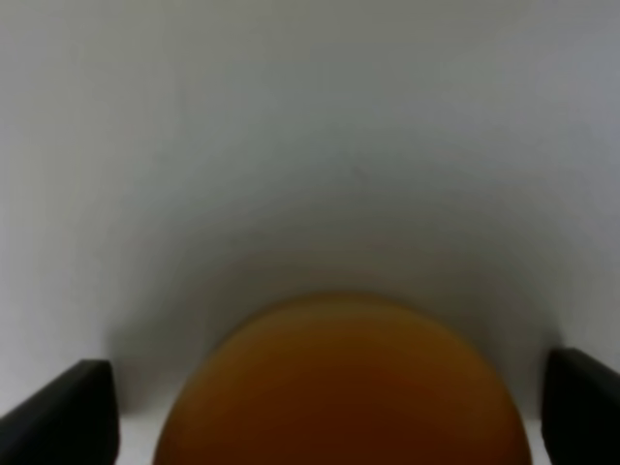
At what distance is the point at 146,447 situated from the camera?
136mm

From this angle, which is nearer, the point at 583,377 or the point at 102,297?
the point at 583,377

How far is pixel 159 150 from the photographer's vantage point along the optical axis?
12.2 centimetres

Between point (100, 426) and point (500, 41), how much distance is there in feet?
0.350

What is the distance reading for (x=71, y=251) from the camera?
0.418ft

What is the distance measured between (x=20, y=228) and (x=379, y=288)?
0.257ft

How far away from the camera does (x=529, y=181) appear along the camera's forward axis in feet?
0.397

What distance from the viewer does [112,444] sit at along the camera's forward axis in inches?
4.58

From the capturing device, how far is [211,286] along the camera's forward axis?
0.128m

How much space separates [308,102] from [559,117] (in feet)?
0.166

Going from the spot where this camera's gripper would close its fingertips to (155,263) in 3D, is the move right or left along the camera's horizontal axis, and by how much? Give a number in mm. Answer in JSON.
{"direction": "left", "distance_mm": 38}

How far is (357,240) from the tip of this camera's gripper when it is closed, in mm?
31

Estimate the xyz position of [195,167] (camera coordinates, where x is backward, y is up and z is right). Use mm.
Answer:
(-123, 15, -24)

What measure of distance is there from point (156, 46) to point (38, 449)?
0.252ft

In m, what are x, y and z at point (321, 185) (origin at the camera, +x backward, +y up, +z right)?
(-0.123, 0.011, 0.003)

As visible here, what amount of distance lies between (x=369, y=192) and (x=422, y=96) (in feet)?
0.072

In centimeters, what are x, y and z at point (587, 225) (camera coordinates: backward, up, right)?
(-12.3, 0.2, 5.8)

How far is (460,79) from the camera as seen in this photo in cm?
11.7

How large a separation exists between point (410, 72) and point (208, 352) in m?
0.074

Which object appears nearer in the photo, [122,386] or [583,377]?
[583,377]

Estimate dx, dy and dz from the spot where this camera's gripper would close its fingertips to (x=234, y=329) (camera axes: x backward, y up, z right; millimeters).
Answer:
(-6, 11, -21)

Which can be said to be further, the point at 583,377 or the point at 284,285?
the point at 284,285

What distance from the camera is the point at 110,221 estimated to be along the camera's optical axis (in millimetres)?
126

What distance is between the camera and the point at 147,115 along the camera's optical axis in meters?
0.121
